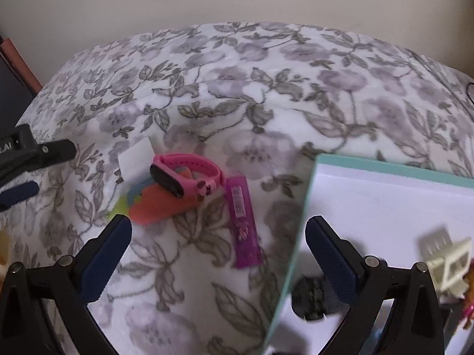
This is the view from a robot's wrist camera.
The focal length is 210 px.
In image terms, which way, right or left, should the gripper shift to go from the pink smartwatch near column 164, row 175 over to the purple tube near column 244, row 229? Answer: right
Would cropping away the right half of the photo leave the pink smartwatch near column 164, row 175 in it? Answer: yes
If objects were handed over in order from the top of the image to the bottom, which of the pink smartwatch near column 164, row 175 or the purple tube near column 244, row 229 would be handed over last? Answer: the purple tube
